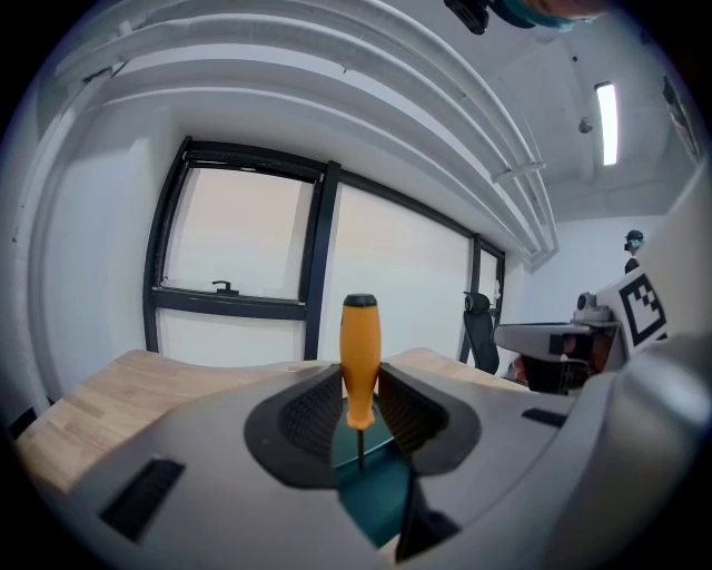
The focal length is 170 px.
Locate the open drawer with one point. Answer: I don't see any open drawer in this image.
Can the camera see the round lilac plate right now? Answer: no
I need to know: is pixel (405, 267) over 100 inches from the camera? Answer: no
